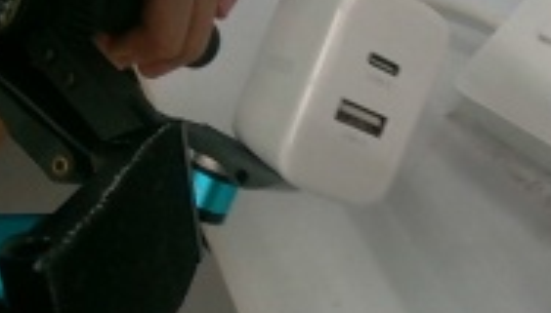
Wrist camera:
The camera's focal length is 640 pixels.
Between the spot at (x=408, y=16) and the spot at (x=21, y=30), the one that comes first in depth is the spot at (x=408, y=16).
The spot at (x=520, y=258) is at a depth of 23.4 centimetres.
The estimated distance from the spot at (x=332, y=57) to the spot at (x=520, y=258) is 13.7 centimetres.
Ranking the spot at (x=520, y=24) and the spot at (x=300, y=86) by depth, the farther comes out as the spot at (x=520, y=24).
The scene depth at the spot at (x=338, y=45) is 14.2 centimetres.
The spot at (x=332, y=57) is at a depth of 14.3 centimetres.
